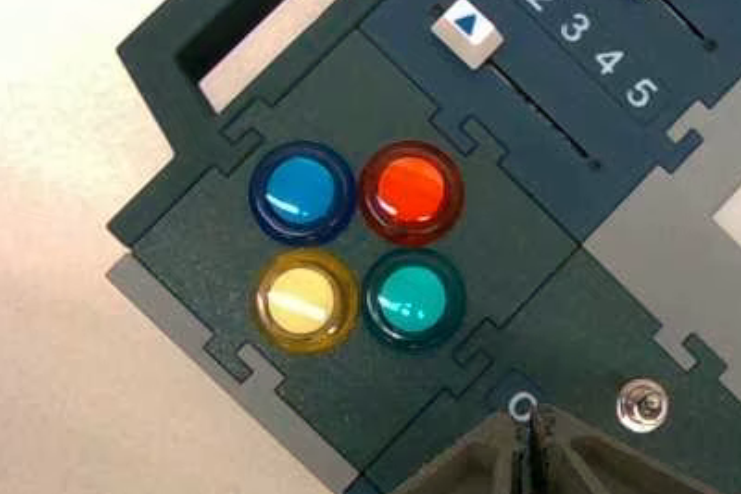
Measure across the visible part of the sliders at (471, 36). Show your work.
Actual span ≈ 1.9 cm
Opposite edges: (446, 11), (490, 56)
Span in pixels = sqrt((490 - 446)^2 + (56 - 11)^2) = 63 px
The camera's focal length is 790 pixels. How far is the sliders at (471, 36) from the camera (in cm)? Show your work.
Distance = focal length * actual span / span in pixels = 790 * 1.9 / 63 = 23.8 cm
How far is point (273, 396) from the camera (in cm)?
25.0
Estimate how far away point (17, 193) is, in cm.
33.3
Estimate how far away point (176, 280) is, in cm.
24.9
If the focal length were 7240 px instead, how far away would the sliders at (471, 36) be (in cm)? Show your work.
Distance = focal length * actual span / span in pixels = 7240 * 1.9 / 63 = 218.3 cm
